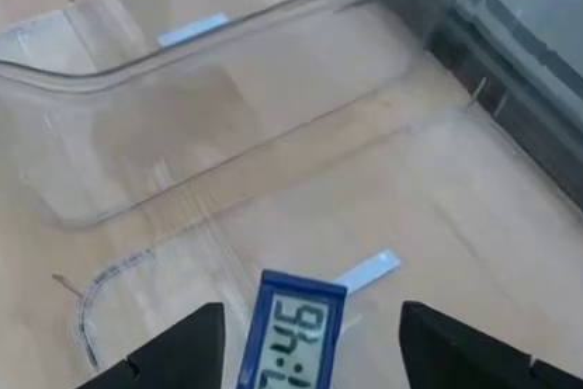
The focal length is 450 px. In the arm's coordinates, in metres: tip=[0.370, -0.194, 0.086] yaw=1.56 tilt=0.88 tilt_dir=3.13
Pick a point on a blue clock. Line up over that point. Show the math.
Blue clock: pixel (291, 355)
Going straight down, the gripper lands at: (297, 378)
Error right in the image ~ -0.002 m
Error up in the image ~ 0.008 m
Image right, in the arm's axes = (cos(yaw), sin(yaw)) = (cos(1.56), sin(1.56)) = (0.011, 1.000)
Image up, in the arm's axes = (-sin(yaw), cos(yaw)) = (-1.000, 0.011)
Move = error right * image right + error up * image up = -0.002 * (0.011, 1.000) + 0.008 * (-1.000, 0.011) = (-0.008, -0.002) m
New position = tip + move = (0.370, -0.194) + (-0.008, -0.002) = (0.362, -0.196) m
Distance to move = sqrt((-0.008)**2 + (-0.002)**2) = 0.008 m
Already lined up (within 0.02 m)? 0.008 < 0.02, so yes
